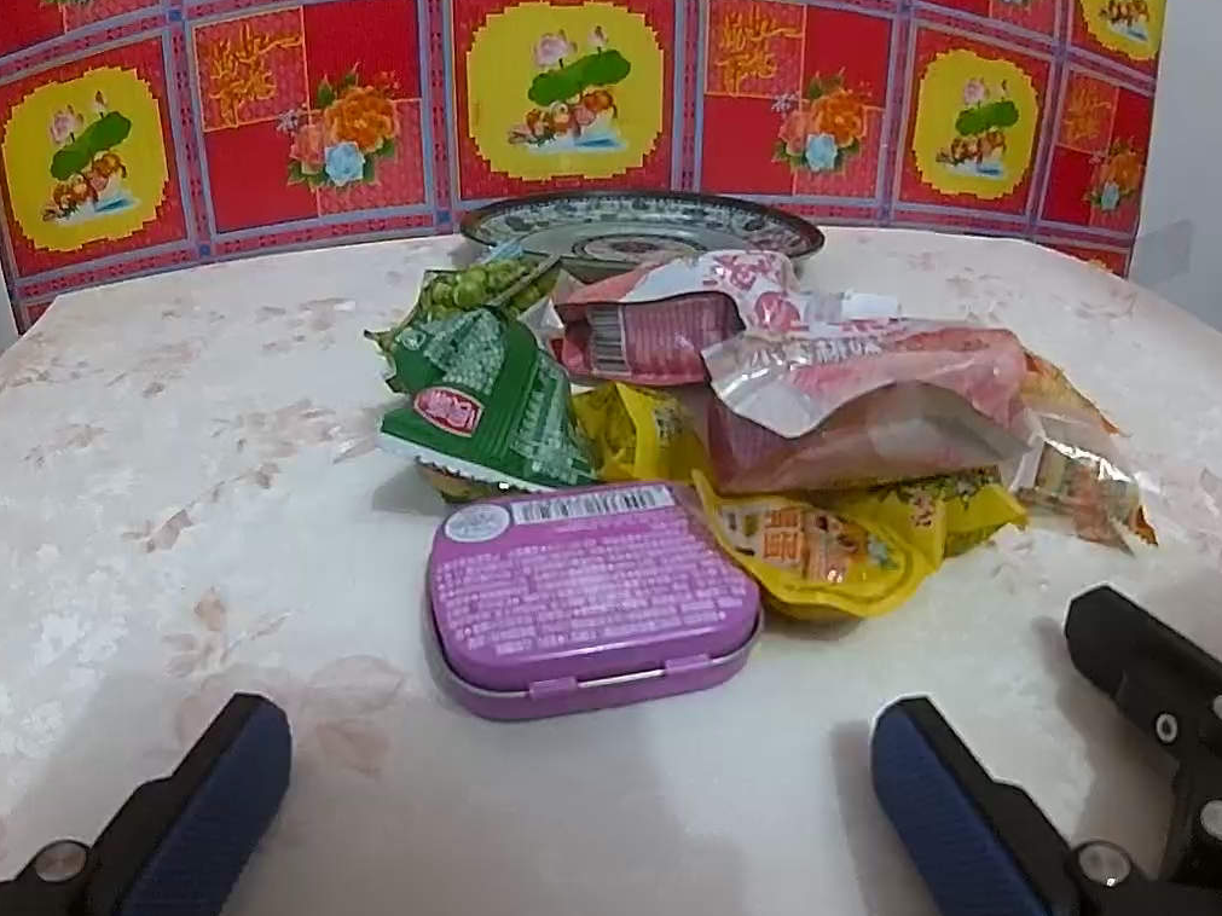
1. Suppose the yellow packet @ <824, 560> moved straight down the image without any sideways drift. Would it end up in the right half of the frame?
Yes.
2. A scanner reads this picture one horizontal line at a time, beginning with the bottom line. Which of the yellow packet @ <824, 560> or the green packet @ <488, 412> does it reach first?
The yellow packet.
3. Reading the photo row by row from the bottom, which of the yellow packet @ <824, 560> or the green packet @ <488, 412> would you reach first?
The yellow packet.
